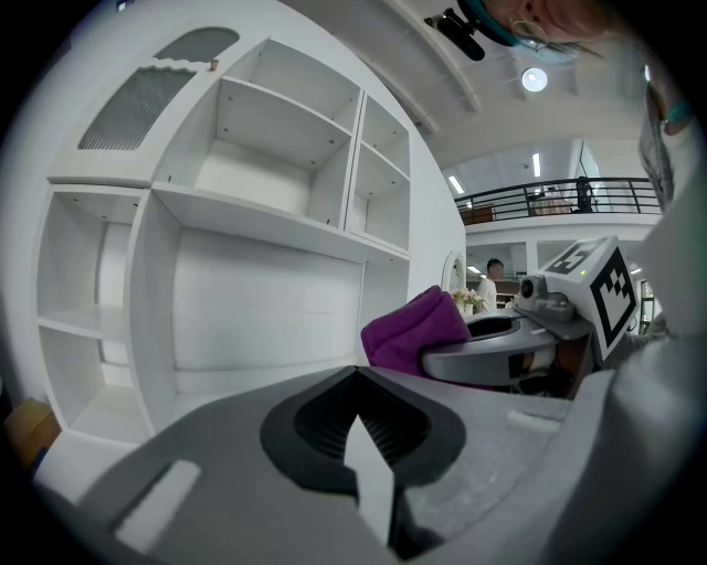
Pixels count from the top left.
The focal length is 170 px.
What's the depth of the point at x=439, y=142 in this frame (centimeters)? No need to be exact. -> 355
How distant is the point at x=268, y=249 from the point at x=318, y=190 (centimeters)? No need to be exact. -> 26
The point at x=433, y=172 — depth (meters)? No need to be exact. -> 1.27
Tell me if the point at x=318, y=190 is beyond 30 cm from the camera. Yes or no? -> Yes
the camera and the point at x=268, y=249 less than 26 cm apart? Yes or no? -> No
